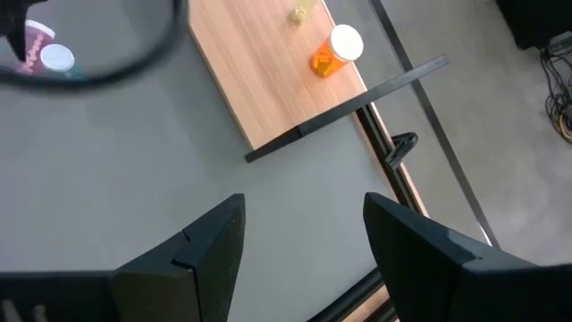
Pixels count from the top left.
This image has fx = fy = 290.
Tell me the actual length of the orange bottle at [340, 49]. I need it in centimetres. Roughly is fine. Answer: Around 7cm long.
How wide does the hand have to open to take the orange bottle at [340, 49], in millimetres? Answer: Maybe 36mm.
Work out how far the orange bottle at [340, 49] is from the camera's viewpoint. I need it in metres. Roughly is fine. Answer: It's about 0.34m away.
